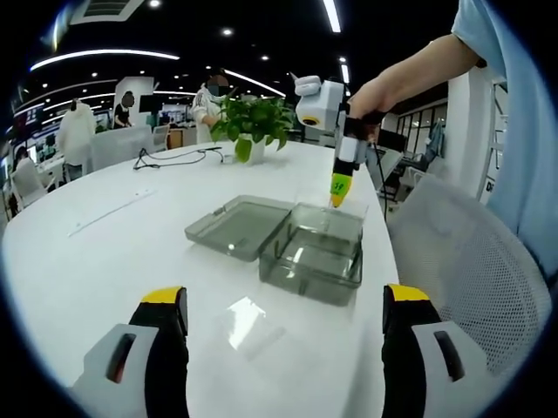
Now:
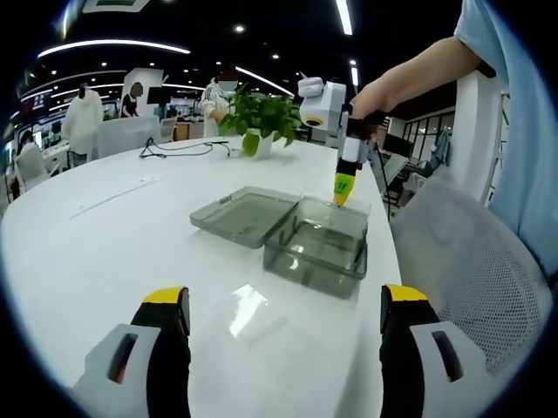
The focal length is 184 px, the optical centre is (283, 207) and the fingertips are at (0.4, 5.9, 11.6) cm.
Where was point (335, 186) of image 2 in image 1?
[331, 187]
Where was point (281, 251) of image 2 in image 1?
[276, 263]
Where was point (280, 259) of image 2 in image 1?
[276, 270]
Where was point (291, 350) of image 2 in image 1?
[289, 360]
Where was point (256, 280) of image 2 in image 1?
[253, 293]
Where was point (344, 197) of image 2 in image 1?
[341, 197]
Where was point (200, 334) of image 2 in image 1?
[200, 348]
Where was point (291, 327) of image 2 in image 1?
[290, 337]
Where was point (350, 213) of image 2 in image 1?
[346, 218]
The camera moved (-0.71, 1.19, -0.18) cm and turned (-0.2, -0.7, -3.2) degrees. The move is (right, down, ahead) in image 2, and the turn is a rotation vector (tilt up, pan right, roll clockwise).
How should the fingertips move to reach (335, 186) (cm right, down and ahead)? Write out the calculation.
Match in image 1: (331, 187)
Lens distortion: small
With the camera's turn undone = (331, 187) rotated by (0.2, 0.7, 3.2) degrees = (334, 189)
Parallax in y = 189 − 186 = 3 px, too small to triangulate
Estimated depth ≈ 25.1 cm
Right of the camera ≈ 7.3 cm
Down from the camera ≈ -3.0 cm
Offset = (right, down, depth) − fingertips = (7.3, -3.0, 25.1) − (0.4, 5.9, 11.6) = (6.9, -8.9, 13.5) cm
Between the fingers? no
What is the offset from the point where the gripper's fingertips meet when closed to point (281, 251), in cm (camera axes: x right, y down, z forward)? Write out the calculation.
Match in image 1: (276, 263)
Lens distortion: too large to triangulate
Estimated depth ≈ 19.1 cm
Right of the camera = (x − centre x) × depth / focal length = (281 − 283) × 19.1 / 184 = -0.2 cm
Down from the camera = (y − centre y) × depth / focal length = (251 − 207) × 19.1 / 184 = 4.6 cm
Offset = (right, down, depth) − fingertips = (-0.2, 4.6, 19.1) − (0.4, 5.9, 11.6) = (-0.6, -1.3, 7.5) cm
Between the fingers? no
